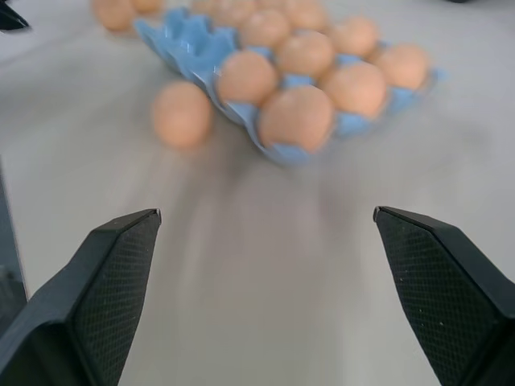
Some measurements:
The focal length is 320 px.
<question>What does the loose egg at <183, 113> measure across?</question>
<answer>approximately 3.9 cm</answer>
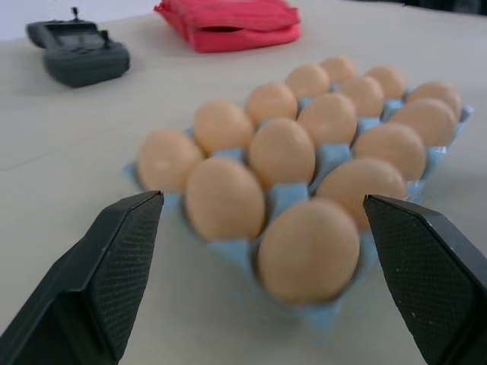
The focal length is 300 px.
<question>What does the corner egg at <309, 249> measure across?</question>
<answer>approximately 3.9 cm</answer>
